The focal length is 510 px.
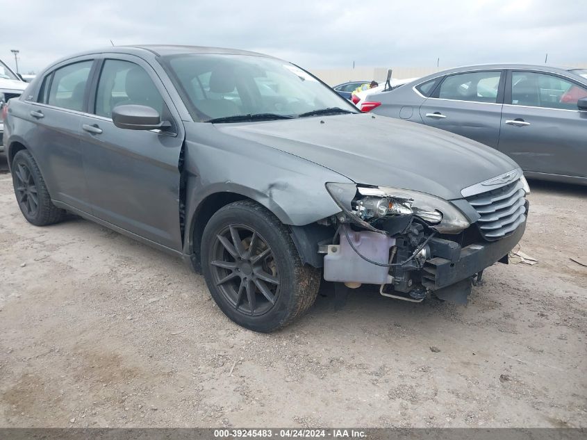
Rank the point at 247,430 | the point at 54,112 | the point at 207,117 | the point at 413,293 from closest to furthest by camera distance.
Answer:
the point at 247,430, the point at 413,293, the point at 207,117, the point at 54,112

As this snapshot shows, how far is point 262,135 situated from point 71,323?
1.65m

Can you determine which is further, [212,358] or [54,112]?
[54,112]

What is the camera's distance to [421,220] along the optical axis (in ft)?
8.15

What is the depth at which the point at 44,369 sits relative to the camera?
104 inches

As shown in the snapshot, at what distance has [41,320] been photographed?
3152mm

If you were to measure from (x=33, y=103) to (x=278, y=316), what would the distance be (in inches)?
131

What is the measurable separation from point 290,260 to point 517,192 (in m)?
1.49

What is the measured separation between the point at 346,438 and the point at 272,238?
103cm

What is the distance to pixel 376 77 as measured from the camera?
33906 mm

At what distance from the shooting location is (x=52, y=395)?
2.43m

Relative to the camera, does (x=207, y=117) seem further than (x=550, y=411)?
Yes

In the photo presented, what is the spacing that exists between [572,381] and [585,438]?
428mm

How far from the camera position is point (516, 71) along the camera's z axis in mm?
6078

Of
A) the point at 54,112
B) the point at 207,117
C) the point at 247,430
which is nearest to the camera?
the point at 247,430

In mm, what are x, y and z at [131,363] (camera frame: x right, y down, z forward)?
(-859, 759, 2686)

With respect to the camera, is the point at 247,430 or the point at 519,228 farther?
the point at 519,228

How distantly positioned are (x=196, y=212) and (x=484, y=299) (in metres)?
1.99

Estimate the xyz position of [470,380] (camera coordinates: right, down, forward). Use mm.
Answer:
(883, 800, 2523)

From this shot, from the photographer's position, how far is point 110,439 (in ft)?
7.04

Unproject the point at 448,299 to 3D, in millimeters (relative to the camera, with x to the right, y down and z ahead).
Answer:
(851, 439, 2779)

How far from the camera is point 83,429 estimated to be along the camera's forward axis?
220 cm

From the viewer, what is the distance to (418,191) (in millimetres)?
2512
